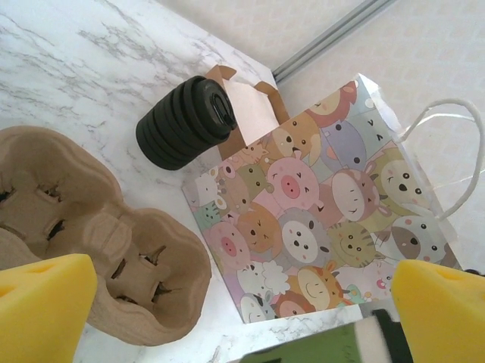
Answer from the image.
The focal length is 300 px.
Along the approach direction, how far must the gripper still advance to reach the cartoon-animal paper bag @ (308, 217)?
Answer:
7.5 inches.
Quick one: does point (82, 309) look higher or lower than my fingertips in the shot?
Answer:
Lower.
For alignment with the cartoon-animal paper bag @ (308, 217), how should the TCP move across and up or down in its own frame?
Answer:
Right by 2.7 inches / down by 4.7 inches.
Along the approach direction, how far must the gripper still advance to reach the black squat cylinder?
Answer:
10.4 inches.
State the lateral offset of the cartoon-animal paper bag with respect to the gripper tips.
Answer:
Right by 2.7 inches.
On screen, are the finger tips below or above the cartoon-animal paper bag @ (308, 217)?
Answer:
Below.
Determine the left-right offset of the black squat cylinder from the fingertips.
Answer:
Left by 2.4 inches.
